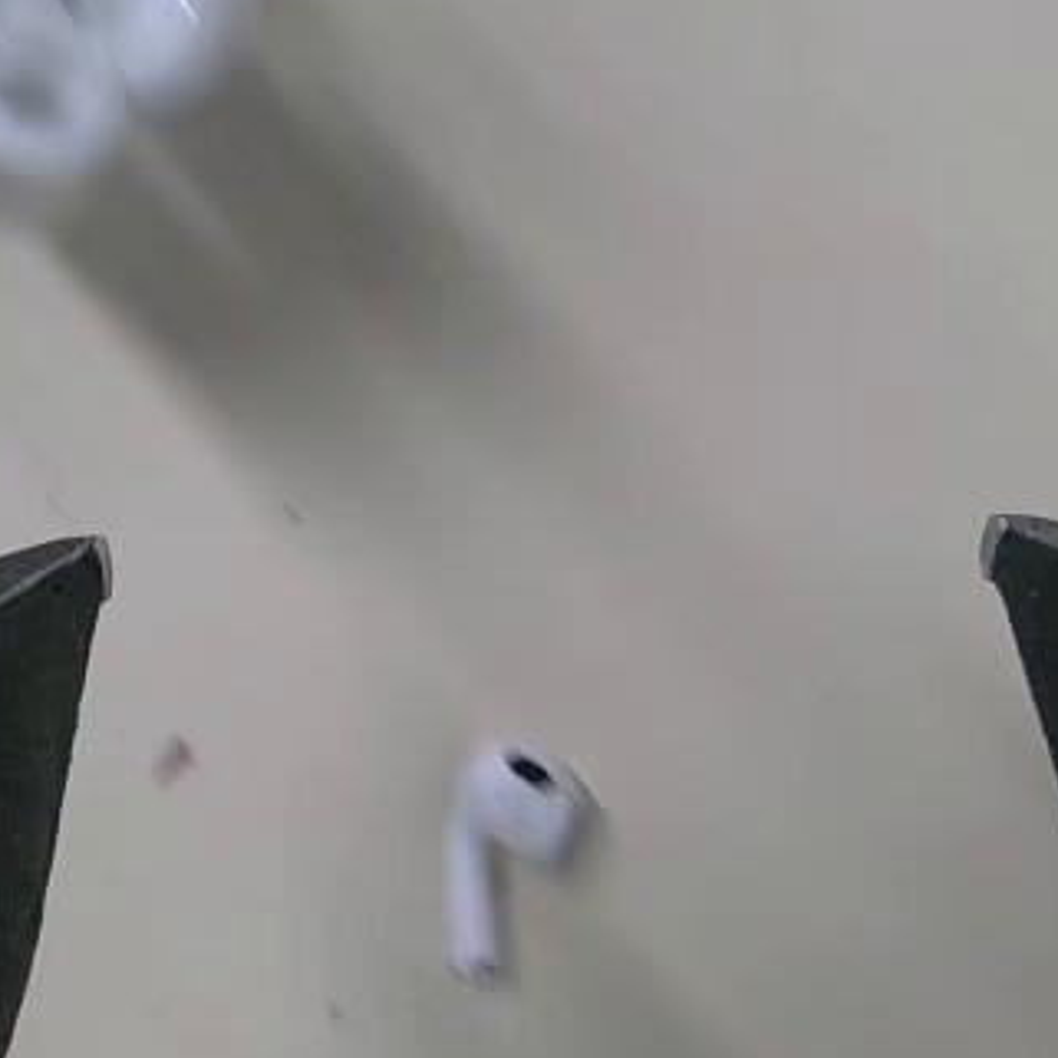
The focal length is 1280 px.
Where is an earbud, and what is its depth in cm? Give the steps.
Pixel: (525, 809)
Endpoints: (451, 945), (545, 757)
Span in the image = √((545 − 451)² + (945 − 757)²) = 210 px
Actual span ≈ 2.7 cm
Distance = focal length × actual span / span in the image = 1280 × 2.7 / 210 = 16.5 cm
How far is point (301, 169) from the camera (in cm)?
22.2
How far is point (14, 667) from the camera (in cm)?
8.4
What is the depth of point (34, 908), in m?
0.087
